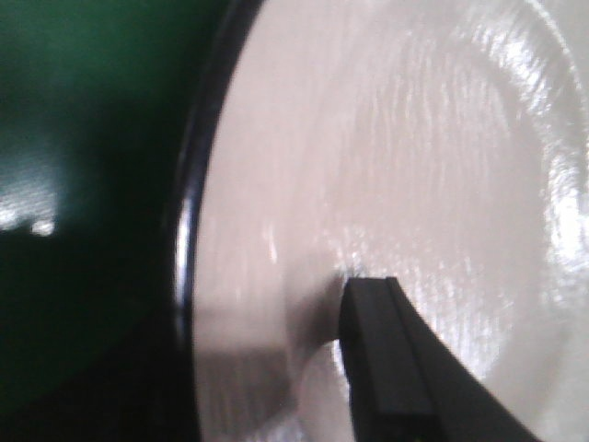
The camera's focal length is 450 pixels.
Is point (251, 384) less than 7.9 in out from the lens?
yes
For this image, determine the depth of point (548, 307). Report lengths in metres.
about 0.164 m
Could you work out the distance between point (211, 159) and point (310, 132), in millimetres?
about 33 mm
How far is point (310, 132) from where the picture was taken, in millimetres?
about 112 mm
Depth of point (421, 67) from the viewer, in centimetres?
about 13.3 cm
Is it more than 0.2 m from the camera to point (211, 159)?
no
